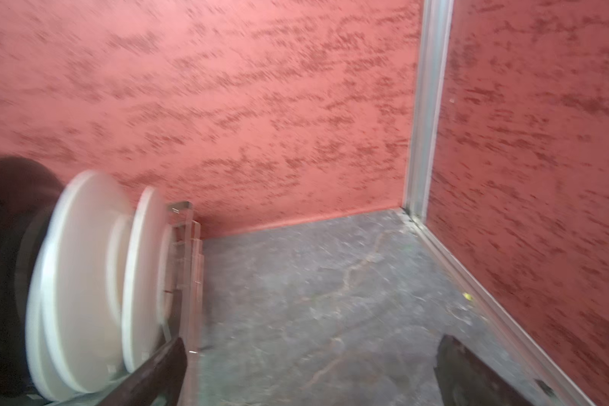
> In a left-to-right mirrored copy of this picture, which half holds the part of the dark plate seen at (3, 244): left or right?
right
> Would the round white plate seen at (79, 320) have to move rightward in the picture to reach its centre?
yes
